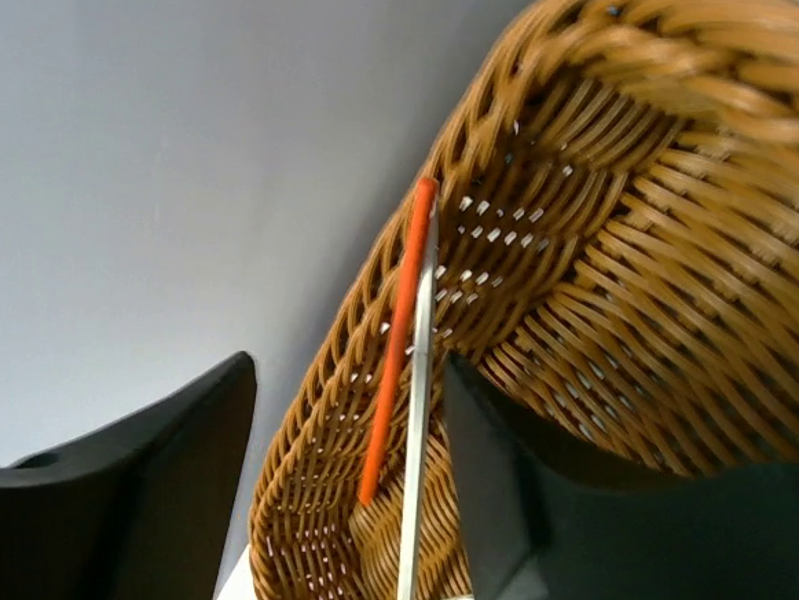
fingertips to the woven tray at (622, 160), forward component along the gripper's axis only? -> About 3.0 cm along the axis.
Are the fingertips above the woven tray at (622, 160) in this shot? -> No.
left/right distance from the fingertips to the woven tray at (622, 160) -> Estimate: 6.7 cm right.
